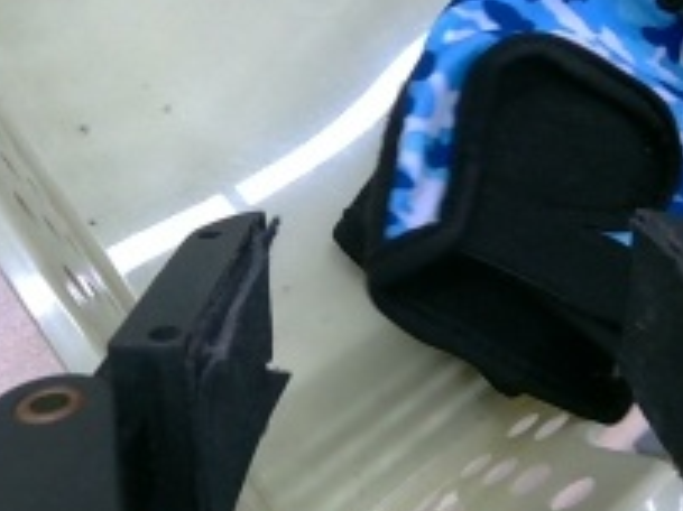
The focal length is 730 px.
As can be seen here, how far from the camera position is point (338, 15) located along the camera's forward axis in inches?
8.49

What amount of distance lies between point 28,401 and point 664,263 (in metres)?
0.073

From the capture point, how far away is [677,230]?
0.093 m

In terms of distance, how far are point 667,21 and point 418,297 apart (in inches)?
3.45

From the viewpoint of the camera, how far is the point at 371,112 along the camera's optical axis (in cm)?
21.0

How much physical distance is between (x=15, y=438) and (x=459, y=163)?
112 millimetres

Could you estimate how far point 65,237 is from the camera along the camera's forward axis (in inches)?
6.72

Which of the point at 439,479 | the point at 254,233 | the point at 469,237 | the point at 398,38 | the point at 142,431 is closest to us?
the point at 142,431

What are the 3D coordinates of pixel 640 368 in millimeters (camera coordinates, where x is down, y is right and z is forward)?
(15, 41, 97)

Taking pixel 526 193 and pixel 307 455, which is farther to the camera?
pixel 307 455

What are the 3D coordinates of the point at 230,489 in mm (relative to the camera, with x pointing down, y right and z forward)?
(26, -12, 84)

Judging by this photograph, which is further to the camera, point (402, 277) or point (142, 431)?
point (402, 277)

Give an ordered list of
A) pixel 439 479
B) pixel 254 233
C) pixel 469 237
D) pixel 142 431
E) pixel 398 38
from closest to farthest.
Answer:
pixel 142 431 < pixel 254 233 < pixel 469 237 < pixel 439 479 < pixel 398 38

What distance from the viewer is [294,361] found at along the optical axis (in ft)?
0.625

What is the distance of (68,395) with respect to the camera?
0.071 meters

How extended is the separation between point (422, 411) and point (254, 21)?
0.395ft

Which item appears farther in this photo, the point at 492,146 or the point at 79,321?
the point at 492,146

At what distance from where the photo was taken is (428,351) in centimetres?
19.5

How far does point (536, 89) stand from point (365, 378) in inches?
3.35

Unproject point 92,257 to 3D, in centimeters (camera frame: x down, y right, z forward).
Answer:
(0.0, -6.1, 18.6)

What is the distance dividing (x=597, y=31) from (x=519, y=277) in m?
0.061

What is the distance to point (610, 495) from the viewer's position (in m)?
0.120

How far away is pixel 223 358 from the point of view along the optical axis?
79 millimetres
